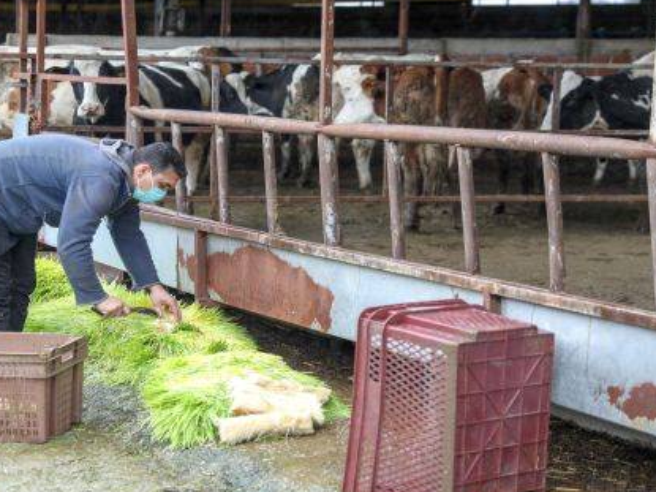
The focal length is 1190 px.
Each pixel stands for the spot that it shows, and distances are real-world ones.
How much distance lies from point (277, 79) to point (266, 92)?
0.22 metres

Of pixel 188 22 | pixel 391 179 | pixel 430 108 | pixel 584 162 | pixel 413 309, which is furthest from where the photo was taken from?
pixel 188 22

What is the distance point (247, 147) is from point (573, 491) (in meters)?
12.7

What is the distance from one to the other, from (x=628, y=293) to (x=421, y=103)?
4314 millimetres

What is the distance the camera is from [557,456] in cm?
530

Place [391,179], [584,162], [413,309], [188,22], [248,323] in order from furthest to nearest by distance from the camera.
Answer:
[188,22]
[584,162]
[248,323]
[391,179]
[413,309]

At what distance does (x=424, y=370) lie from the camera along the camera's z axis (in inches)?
166

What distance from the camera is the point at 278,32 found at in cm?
2346

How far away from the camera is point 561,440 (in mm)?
5595

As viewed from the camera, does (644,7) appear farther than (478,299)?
Yes

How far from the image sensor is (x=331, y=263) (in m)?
6.07

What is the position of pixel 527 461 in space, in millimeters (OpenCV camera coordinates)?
(731, 790, 4403)

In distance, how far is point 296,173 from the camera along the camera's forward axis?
51.5 feet

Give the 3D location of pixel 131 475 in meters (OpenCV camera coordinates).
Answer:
(-0.78, 0.92, 4.75)

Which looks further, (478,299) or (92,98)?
(92,98)

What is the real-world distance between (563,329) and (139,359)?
219 cm

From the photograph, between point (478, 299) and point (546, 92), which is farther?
point (546, 92)

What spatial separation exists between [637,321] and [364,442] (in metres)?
1.12

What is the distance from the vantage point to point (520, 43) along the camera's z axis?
17.9 meters

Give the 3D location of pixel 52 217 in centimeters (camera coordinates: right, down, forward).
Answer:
(-130, -13, 558)

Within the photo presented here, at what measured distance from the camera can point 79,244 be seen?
16.8 feet

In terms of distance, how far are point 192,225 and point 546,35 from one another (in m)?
18.3

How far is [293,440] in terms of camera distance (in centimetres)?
503
